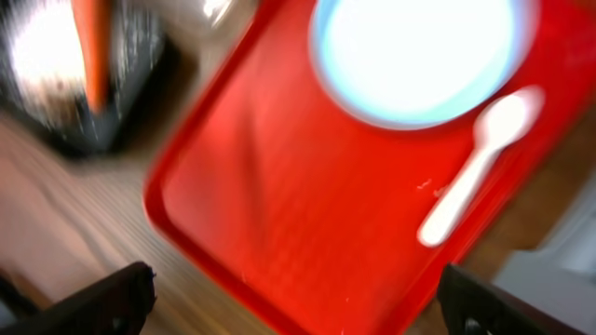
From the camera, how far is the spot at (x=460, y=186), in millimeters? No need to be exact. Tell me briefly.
That's 274 mm.

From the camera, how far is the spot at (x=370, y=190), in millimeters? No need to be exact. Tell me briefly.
That's 297 mm.

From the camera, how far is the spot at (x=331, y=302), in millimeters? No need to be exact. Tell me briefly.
That's 299 mm.

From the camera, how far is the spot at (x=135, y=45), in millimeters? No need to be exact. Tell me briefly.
That's 341 mm.

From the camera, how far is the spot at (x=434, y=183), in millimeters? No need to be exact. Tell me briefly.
That's 287 mm.

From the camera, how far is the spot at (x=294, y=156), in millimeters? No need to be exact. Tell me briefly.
That's 310 mm.

